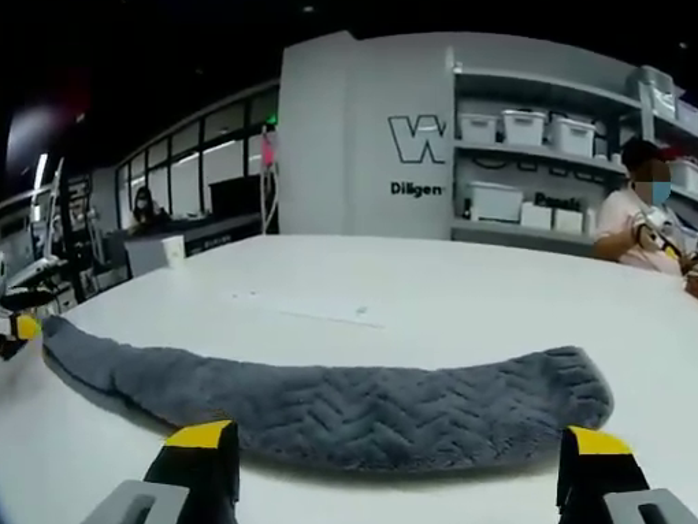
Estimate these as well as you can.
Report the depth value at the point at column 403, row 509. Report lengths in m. 0.12 m
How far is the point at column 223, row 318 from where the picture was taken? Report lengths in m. 0.40 m
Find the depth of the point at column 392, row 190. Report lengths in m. 2.62 m
